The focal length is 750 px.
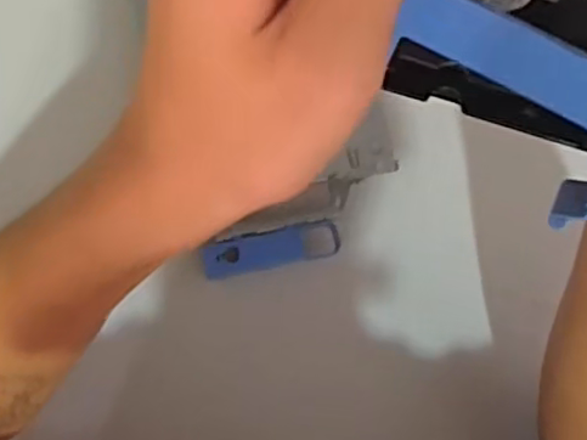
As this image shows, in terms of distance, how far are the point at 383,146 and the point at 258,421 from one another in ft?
0.57

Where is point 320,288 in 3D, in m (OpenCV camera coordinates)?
(0.016, 0.041, 0.448)

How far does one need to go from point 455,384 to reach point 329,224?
12.7 centimetres

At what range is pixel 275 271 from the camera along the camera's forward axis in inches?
17.36

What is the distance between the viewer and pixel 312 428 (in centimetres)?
44.0

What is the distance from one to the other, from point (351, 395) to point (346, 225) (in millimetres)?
102

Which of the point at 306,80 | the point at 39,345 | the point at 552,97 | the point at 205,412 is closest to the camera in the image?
the point at 306,80

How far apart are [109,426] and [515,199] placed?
27.3 cm

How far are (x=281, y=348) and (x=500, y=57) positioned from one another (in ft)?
0.91

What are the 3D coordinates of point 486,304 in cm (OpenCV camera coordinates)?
(11.9, 5.2, 46.7)

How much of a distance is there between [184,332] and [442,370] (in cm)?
16.1

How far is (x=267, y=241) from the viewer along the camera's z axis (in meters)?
0.44

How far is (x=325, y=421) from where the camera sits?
44.3 cm

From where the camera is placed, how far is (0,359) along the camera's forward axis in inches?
10.93

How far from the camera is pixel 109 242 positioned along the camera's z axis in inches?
8.53

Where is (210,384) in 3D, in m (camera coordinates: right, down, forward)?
(-0.048, 0.095, 0.429)

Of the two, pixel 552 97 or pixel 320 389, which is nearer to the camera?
pixel 552 97

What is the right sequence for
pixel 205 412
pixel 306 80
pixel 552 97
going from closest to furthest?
pixel 306 80, pixel 552 97, pixel 205 412

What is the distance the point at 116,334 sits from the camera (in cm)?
41.8

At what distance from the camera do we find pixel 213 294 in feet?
1.42

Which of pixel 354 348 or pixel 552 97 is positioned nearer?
pixel 552 97

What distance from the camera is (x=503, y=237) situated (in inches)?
18.27
